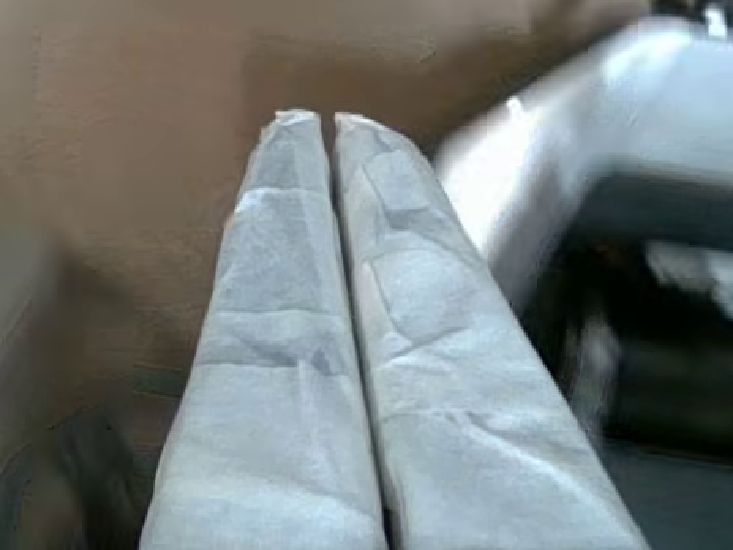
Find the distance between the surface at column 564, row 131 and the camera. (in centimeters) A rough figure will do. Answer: 68 centimeters
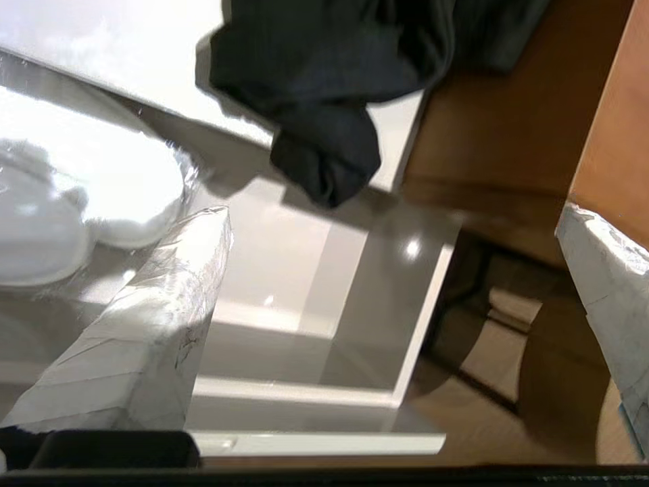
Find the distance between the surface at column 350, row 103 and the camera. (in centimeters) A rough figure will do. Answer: 27 centimeters
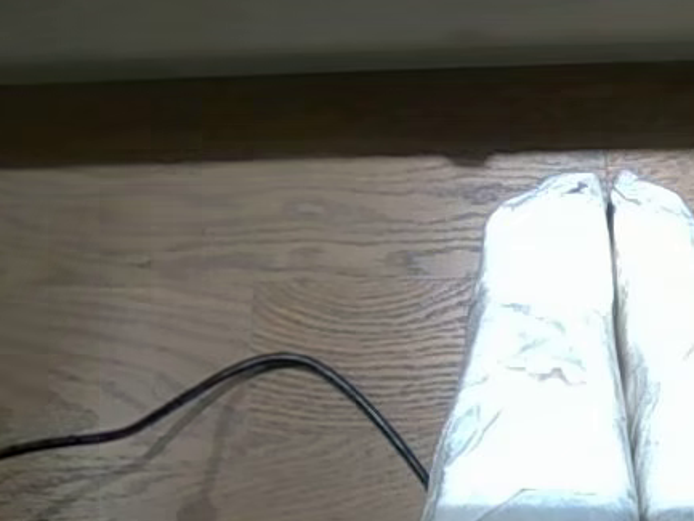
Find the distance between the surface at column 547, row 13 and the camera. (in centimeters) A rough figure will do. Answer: 77 centimeters
